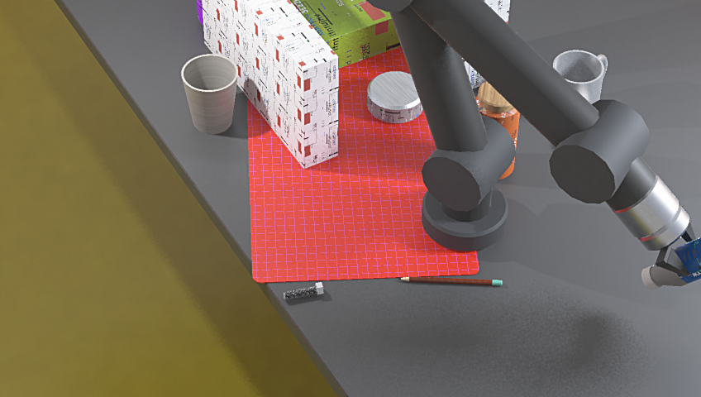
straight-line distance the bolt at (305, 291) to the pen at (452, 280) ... 0.20 m.
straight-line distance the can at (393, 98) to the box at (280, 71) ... 0.20 m.
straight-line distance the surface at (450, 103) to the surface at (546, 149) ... 0.32 m.
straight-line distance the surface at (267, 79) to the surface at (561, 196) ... 0.45 m.
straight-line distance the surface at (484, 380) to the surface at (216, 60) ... 0.64 m.
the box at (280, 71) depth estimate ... 2.45 m.
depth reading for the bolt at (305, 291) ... 2.33 m.
